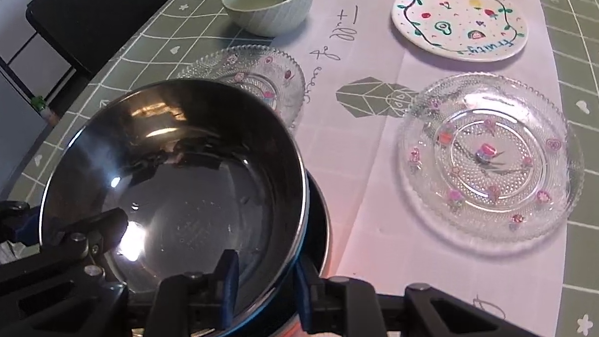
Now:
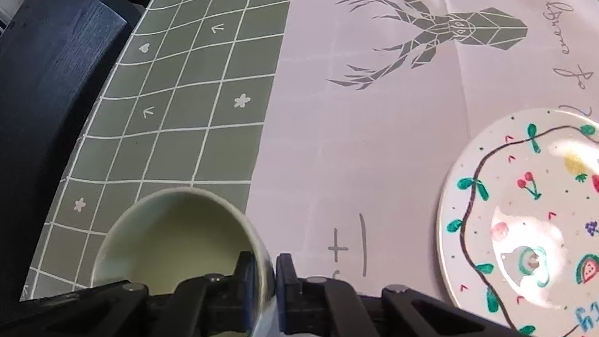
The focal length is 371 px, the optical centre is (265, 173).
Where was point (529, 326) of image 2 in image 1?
[438, 44]
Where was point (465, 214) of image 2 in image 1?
[408, 6]
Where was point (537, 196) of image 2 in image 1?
[449, 8]
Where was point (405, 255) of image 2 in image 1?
[375, 19]
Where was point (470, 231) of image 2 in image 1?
[410, 12]
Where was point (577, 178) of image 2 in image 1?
[474, 7]
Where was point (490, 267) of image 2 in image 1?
[418, 23]
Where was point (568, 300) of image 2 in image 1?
[462, 41]
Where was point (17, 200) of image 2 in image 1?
[133, 3]
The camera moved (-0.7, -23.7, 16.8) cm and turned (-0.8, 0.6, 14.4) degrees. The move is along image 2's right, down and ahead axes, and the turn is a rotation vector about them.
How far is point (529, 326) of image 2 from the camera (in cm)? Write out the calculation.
Same point in image 1: (438, 44)
Lens distortion: too large to triangulate
Estimated depth ≈ 13.7 cm
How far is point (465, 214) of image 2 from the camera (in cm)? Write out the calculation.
Same point in image 1: (408, 6)
Lens distortion: too large to triangulate
Estimated depth ≈ 17.5 cm
